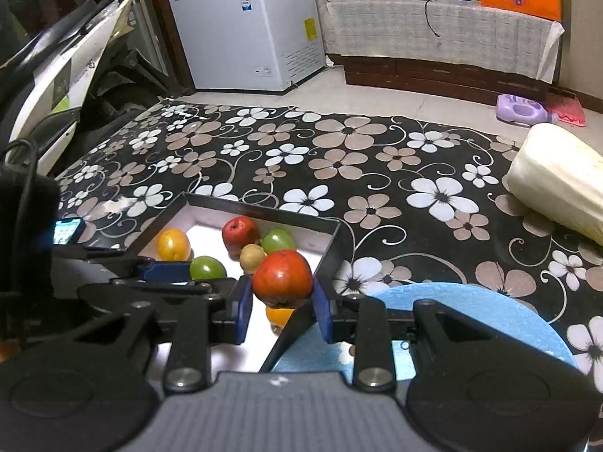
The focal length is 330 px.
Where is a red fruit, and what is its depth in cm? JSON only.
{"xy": [283, 283], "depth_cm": 13.5}
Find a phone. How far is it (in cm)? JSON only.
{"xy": [69, 229], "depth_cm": 38.8}
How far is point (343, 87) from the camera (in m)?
1.818
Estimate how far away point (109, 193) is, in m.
0.461
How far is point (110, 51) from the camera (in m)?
1.049
